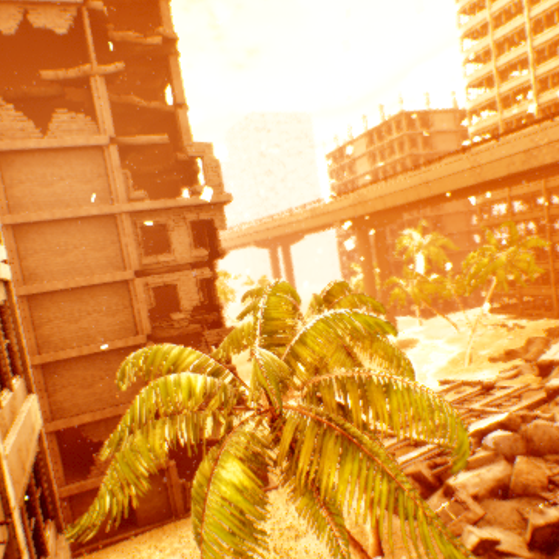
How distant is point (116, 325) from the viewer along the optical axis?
76.6ft

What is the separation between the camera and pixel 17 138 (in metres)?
22.0

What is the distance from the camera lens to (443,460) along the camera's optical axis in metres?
23.6

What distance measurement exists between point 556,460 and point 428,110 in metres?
65.2

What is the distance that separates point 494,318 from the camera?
205 ft

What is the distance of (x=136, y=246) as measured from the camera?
2379 centimetres

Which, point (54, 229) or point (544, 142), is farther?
point (544, 142)

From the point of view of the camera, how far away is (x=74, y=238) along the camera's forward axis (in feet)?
74.8

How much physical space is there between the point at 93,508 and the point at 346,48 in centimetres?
1934

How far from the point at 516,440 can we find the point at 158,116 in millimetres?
25854

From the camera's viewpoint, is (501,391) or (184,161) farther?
(501,391)

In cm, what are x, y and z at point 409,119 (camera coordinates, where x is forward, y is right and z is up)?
(8011, 2055, 2481)

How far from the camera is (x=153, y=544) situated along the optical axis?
21.8 m

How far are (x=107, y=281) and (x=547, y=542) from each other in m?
20.2

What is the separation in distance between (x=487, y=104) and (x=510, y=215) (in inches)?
549

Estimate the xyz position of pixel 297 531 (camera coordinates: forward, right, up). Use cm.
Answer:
(2136, 80, -1137)

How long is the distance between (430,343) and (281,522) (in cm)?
4597

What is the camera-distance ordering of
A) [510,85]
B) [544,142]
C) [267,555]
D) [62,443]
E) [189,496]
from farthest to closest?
1. [510,85]
2. [544,142]
3. [62,443]
4. [189,496]
5. [267,555]

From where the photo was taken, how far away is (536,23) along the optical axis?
57.8 metres

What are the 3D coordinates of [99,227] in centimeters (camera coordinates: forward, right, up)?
(2322, -839, 232)

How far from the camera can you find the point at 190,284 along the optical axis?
81.0ft

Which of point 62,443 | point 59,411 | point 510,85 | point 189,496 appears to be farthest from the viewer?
point 510,85

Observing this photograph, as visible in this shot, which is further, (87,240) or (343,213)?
(343,213)
